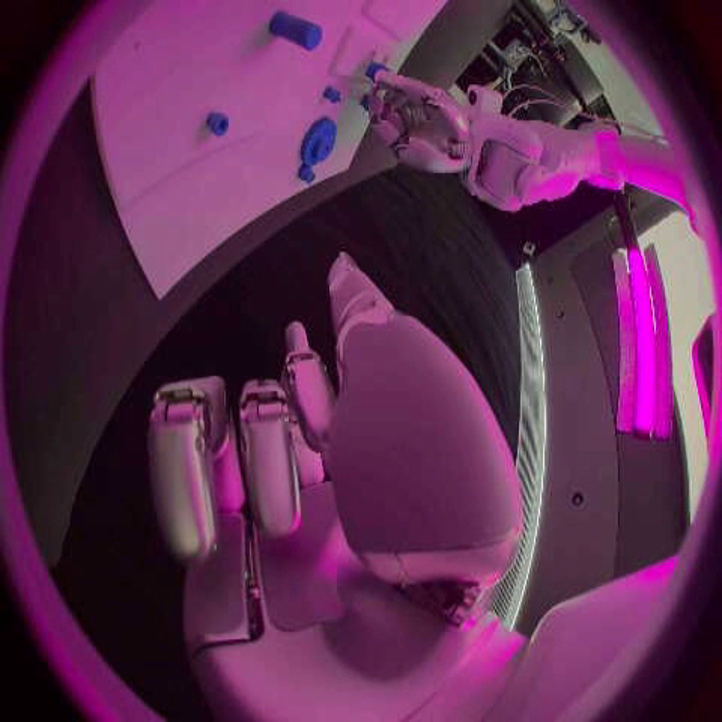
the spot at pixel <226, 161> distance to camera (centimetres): 13.2
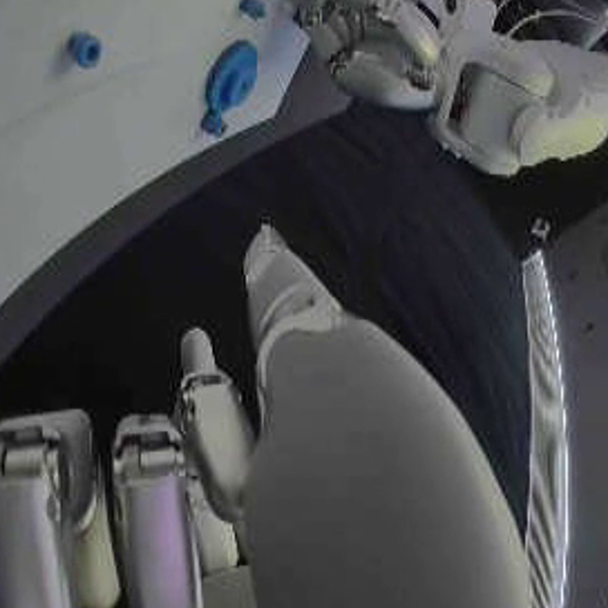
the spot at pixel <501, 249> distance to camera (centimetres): 213.3
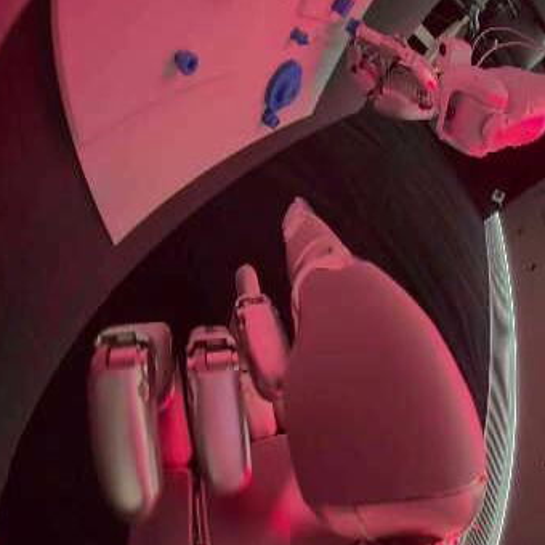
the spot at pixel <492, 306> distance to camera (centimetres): 125.5
